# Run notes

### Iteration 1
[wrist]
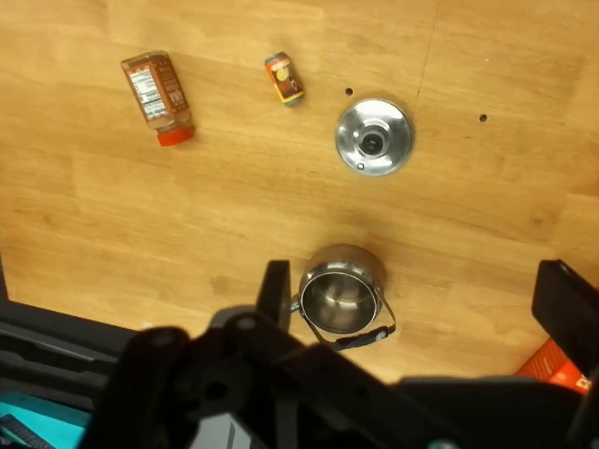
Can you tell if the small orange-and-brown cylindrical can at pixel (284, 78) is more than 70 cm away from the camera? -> No
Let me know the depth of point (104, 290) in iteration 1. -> About 76.8 cm from the camera.

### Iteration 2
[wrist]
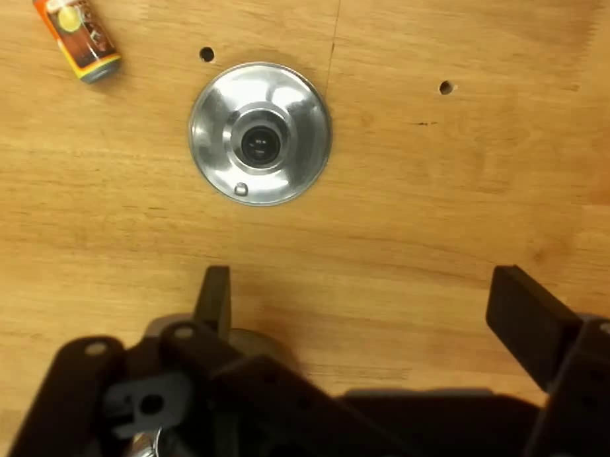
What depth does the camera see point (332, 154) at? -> Around 34.0 cm.
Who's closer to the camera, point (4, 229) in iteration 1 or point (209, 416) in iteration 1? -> Point (209, 416) in iteration 1, I think.

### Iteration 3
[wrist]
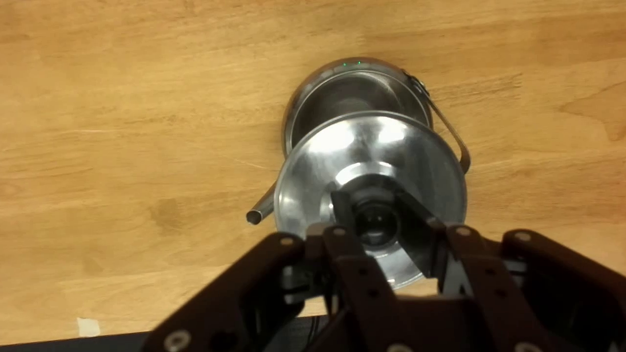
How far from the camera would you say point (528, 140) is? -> Estimated at 31.9 cm.
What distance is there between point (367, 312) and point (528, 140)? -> That's roughly 30.5 cm.
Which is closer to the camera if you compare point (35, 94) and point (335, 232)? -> Point (335, 232), by the look of it.
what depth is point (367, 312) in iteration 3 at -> Approximately 8.0 cm.
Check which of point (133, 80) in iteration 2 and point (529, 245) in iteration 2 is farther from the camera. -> Point (529, 245) in iteration 2, it's more distant.
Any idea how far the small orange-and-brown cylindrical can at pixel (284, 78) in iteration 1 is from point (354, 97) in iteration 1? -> That's roughly 8.6 cm.
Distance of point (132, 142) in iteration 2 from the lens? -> Its depth is about 32.5 cm.
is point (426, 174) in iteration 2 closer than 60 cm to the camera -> Yes
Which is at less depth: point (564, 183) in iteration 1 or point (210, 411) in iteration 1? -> Point (210, 411) in iteration 1 is nearer the lens.
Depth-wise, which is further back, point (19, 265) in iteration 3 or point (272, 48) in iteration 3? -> It's point (19, 265) in iteration 3.
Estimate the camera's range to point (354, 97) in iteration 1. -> Estimated at 54.4 cm.
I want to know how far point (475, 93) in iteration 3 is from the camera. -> Estimated at 30.8 cm.
